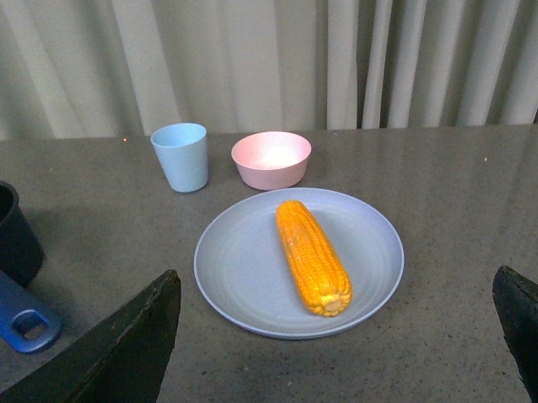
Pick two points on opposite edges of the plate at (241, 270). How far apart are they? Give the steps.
Actual size ~ 21.8 cm
Edges: (194, 263), (404, 263)
Size in the image = 404 - 194 = 210 px
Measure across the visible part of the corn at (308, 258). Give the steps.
Actual size ~ 4.8 cm
Edges: (289, 265), (334, 249)
Size in the image = sqrt((334 - 289)**2 + (265 - 249)**2) = 48 px
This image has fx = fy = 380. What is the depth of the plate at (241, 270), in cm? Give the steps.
Depth = focal length * actual size / size in the image = 380 * 21.8 / 210 = 39.4 cm
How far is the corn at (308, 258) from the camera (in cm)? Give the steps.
Depth = focal length * actual size / size in the image = 380 * 4.8 / 48 = 38.0 cm
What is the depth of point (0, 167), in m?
0.626
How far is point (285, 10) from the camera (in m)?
0.598
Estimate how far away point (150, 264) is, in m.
0.432
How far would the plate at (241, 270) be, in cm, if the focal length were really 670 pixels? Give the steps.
Depth = focal length * actual size / size in the image = 670 * 21.8 / 210 = 69.6 cm
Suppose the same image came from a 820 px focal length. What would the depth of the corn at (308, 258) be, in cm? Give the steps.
Depth = focal length * actual size / size in the image = 820 * 4.8 / 48 = 82.0 cm
